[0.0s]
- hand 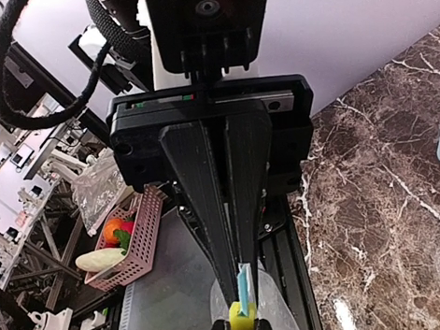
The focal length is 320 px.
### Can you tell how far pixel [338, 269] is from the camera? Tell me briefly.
Looks like 40.9 cm.

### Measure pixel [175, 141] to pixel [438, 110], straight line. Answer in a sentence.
My estimate is 50.5 cm.

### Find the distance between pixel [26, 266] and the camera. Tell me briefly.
Close to 298.8 cm.

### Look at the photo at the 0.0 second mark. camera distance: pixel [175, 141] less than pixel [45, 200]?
yes

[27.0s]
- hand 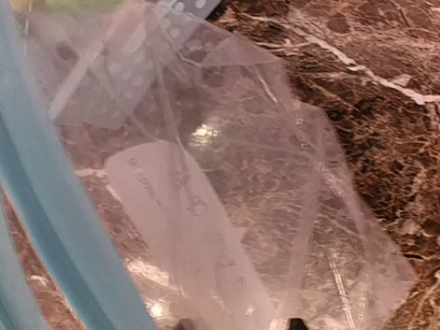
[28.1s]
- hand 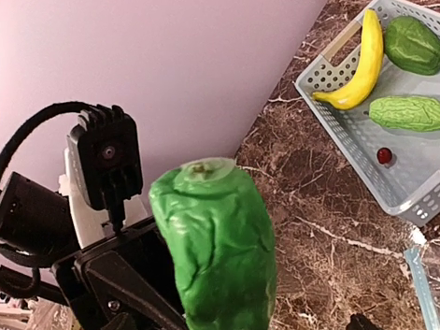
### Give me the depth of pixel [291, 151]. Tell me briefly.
Close to 55.0 cm.

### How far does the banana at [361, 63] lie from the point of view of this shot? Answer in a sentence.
I'd say 39.2 cm.

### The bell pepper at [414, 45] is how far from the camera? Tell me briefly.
Approximately 34.7 cm.

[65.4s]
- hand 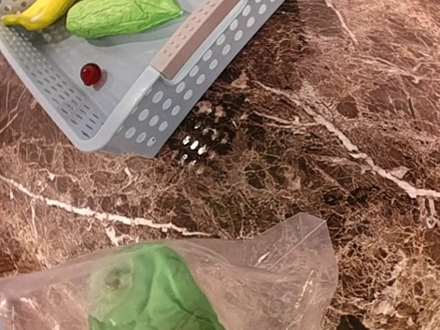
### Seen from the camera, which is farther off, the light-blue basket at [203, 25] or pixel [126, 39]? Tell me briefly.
Pixel [126, 39].

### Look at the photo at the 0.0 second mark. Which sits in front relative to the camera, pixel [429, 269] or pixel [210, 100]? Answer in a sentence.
Pixel [210, 100] is nearer the lens.

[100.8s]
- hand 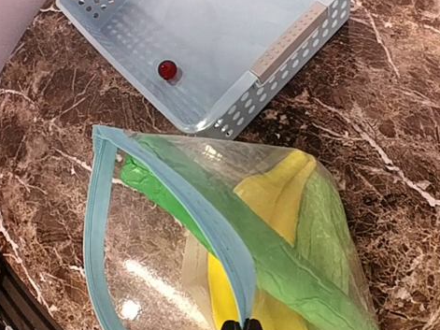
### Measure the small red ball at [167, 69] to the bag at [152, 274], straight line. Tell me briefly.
Looks like 20.8 cm.

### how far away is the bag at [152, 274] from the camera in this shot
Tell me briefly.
29.5 cm.

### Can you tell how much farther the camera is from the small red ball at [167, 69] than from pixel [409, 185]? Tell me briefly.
Roughly 8.2 cm farther from the camera.

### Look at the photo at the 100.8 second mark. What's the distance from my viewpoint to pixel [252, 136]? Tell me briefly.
Approximately 29.8 cm.

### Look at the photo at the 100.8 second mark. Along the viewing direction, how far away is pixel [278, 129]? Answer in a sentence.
It's about 29.2 cm away.

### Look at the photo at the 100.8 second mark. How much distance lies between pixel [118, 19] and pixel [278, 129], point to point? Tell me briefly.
Just about 27.0 cm.

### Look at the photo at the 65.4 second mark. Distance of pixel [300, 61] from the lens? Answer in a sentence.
It's about 23.4 cm away.

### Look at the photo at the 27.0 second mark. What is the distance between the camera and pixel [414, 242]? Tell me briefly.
Depth: 17.1 cm.

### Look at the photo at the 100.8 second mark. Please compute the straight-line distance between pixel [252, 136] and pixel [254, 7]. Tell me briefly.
15.0 cm

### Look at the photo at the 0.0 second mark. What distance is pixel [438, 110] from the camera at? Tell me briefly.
44.6 cm or so.

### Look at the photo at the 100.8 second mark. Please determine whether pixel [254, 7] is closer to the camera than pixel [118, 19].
yes

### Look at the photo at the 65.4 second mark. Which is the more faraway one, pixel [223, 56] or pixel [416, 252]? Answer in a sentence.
That's pixel [223, 56].

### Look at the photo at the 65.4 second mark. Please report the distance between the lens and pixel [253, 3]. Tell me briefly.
Depth: 20.3 cm.

